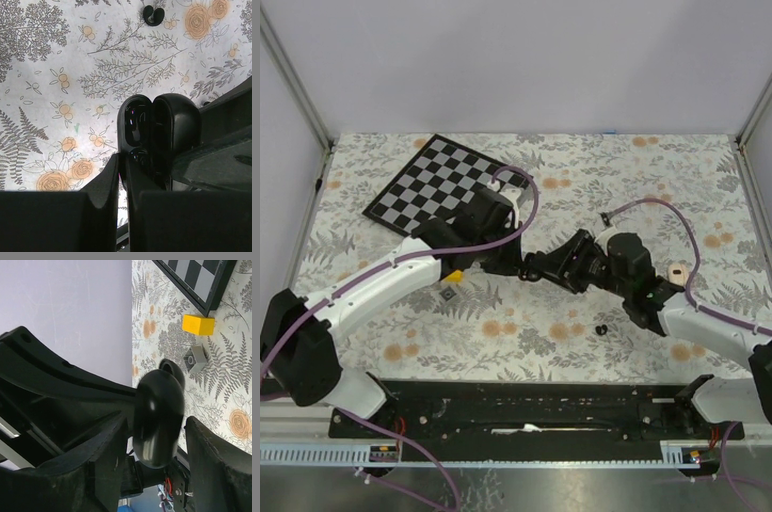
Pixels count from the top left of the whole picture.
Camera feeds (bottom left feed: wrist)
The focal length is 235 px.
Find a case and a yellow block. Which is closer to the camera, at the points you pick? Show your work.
Case: at (158, 414), depth ≈ 12.2 cm
Yellow block: at (198, 324), depth ≈ 33.6 cm
Compare the depths: 12.2 < 33.6
Closer to the camera: case
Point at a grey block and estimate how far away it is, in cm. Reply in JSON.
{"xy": [196, 358], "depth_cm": 35.5}
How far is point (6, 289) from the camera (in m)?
0.584
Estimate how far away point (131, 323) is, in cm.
68.1
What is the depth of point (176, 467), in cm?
48.8
